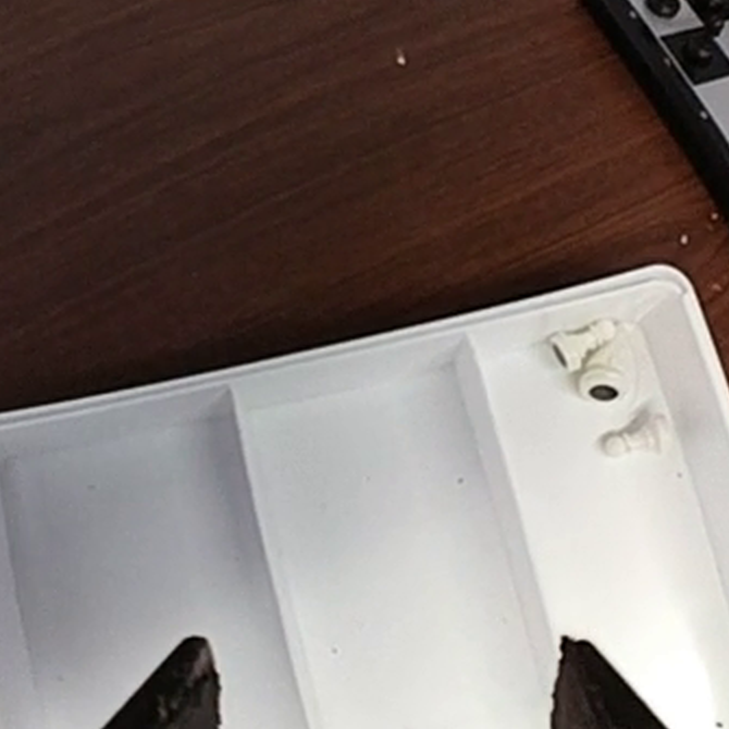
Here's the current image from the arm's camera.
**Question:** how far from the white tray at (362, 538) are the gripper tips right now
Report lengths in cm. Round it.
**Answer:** 16 cm

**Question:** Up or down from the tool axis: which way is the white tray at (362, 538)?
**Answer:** down

